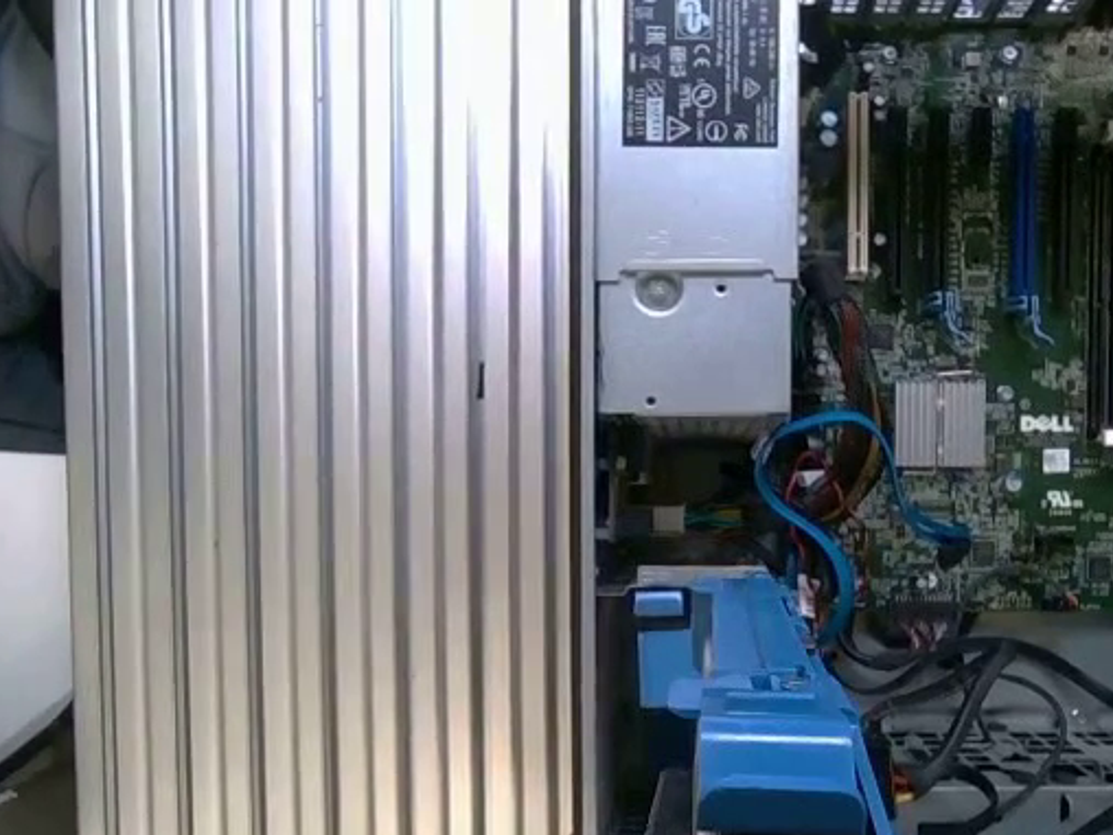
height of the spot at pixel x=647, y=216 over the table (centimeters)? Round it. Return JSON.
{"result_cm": 16}

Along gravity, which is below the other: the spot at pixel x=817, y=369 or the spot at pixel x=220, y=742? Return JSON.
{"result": "spot at pixel x=220, y=742"}

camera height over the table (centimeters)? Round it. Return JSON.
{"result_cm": 45}

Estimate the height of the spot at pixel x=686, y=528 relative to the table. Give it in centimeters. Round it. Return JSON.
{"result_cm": 10}

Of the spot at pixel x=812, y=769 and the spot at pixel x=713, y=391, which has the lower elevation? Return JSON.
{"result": "spot at pixel x=713, y=391"}

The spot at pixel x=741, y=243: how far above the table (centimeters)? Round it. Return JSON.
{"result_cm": 16}

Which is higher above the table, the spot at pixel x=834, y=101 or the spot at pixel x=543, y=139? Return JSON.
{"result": "spot at pixel x=834, y=101"}

